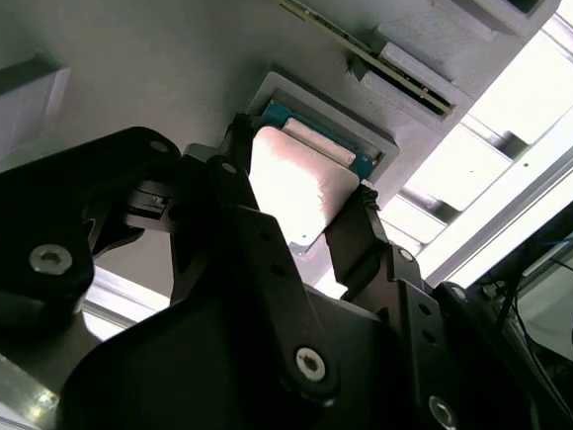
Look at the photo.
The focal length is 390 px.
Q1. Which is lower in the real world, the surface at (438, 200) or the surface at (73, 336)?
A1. The surface at (438, 200)

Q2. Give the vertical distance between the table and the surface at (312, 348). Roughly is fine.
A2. Roughly 11 centimetres

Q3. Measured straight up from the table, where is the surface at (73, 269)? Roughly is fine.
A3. Roughly 11 centimetres

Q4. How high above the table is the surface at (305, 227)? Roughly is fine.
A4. Roughly 3 centimetres

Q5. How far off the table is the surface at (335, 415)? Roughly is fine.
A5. Roughly 12 centimetres

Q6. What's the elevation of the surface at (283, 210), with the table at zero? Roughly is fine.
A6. Roughly 3 centimetres

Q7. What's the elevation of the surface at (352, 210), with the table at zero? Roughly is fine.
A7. Roughly 3 centimetres

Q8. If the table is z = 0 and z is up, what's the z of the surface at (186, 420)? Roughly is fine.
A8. Roughly 12 centimetres

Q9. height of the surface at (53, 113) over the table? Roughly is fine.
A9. Roughly 0 centimetres

